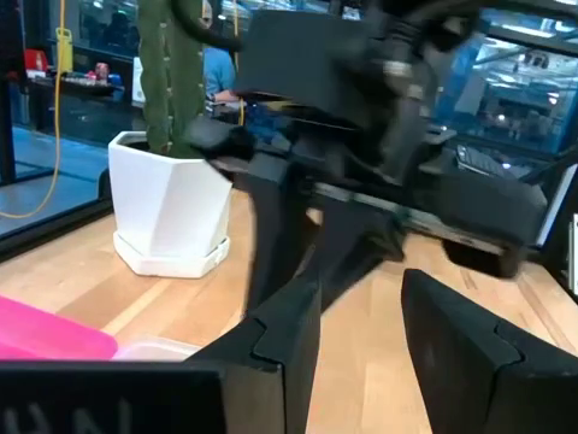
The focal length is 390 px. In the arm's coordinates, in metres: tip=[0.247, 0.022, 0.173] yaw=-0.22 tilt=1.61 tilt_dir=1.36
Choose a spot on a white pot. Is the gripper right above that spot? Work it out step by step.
White pot: pixel (171, 192)
Going straight down, the gripper lands: below the picture
Gap right in the picture ≈ -0.154 m
Gap up in the picture ≈ 0.279 m
Picture right, in the arm's axes = (cos(yaw), sin(yaw)) = (cos(-0.22), sin(-0.22)) = (0.976, -0.218)
Picture up, in the arm's axes = (-sin(yaw), cos(yaw)) = (0.218, 0.976)
Move = gap right × picture right + gap up × picture up = -0.154 × (0.976, -0.218) + 0.279 × (0.218, 0.976) = (-0.089, 0.306) m
New position = tip + move = (0.247, 0.022) + (-0.089, 0.306) = (0.158, 0.328) m
Distance to move = √((-0.089)² + 0.306²) = 0.319 m
Lined up (within 0.02 m)? 0.319 ≥ 0.02, so no
